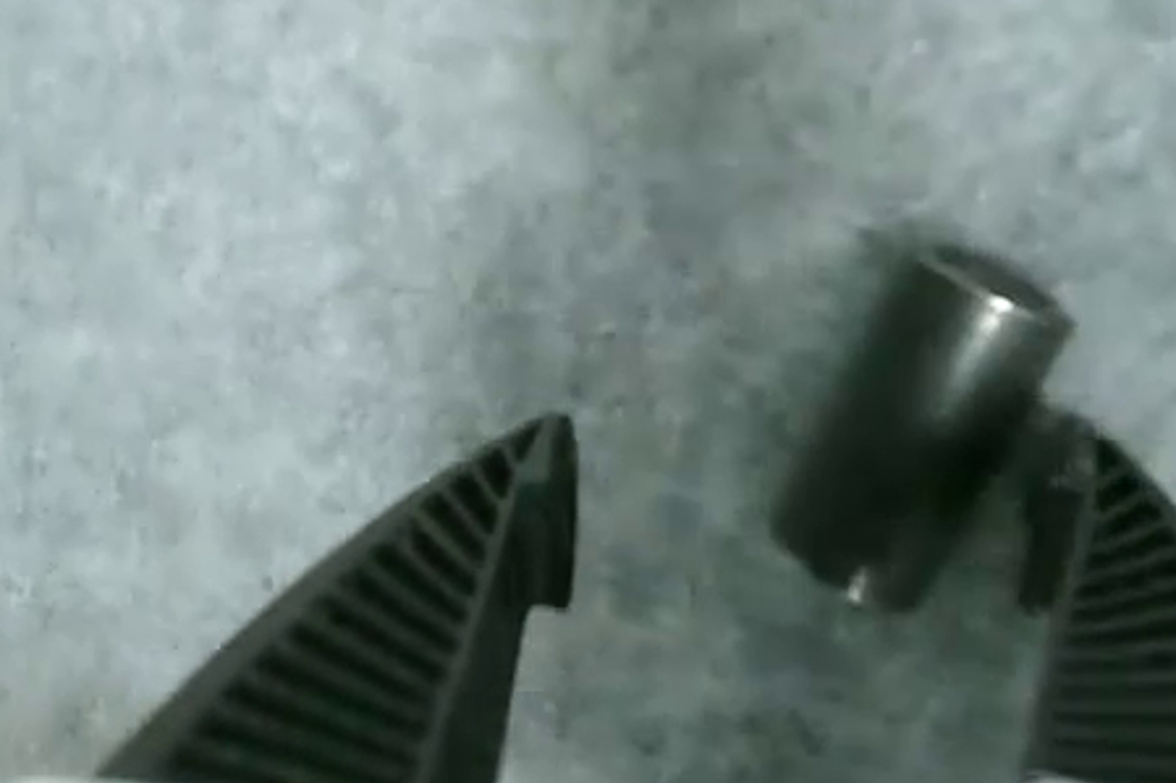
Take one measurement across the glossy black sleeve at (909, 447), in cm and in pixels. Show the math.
True size ~ 3.6 cm
Edge pixels: (836, 586), (1007, 265)
Size in pixels = sqrt((1007 - 836)**2 + (586 - 265)**2) = 364 px
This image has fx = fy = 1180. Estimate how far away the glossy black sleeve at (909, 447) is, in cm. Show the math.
Distance from the camera = focal length * true size / size in pixels = 1180 * 3.6 / 364 = 11.7 cm
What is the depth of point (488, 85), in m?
0.16
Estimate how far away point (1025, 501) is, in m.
0.11
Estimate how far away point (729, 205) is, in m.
0.14
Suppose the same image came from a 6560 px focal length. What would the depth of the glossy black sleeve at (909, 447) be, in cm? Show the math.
Distance from the camera = focal length * true size / size in pixels = 6560 * 3.6 / 364 = 64.9 cm
